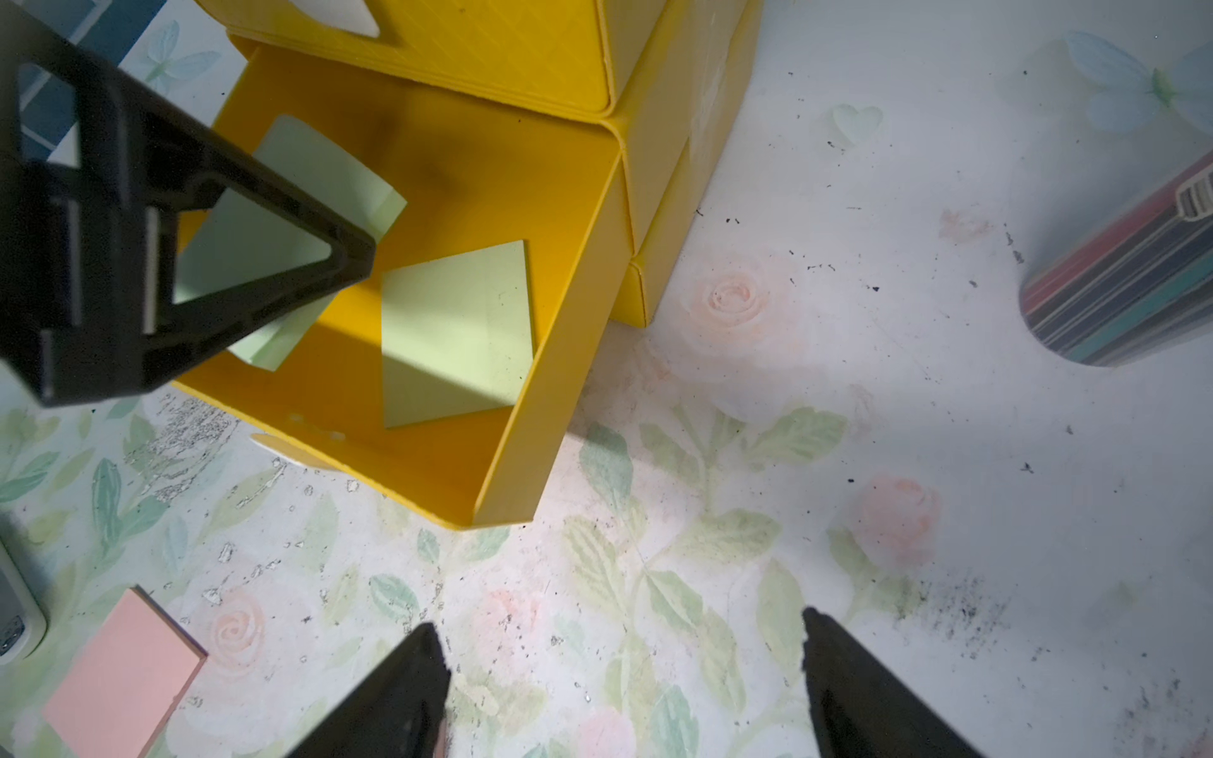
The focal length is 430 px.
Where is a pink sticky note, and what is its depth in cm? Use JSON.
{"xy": [115, 698], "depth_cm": 26.1}
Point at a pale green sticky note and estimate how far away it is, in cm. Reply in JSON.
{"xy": [457, 304], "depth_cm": 20.7}
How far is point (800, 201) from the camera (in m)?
0.294
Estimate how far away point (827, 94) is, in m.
0.317
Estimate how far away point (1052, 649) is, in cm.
20.7
